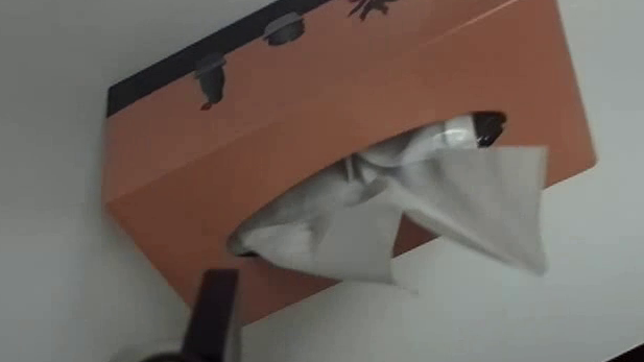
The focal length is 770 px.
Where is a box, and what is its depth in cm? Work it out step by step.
Position in the image: (420, 40)
Opposite edges: (119, 223), (561, 21)
Span in pixels = sqrt((561 - 119)^2 + (223 - 21)^2) = 486 px
Real span ≈ 23.5 cm
Depth = focal length * real span / span in pixels = 770 * 23.5 / 486 = 37.2 cm
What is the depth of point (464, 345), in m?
0.687
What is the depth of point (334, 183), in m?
0.393
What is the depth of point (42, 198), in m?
0.512
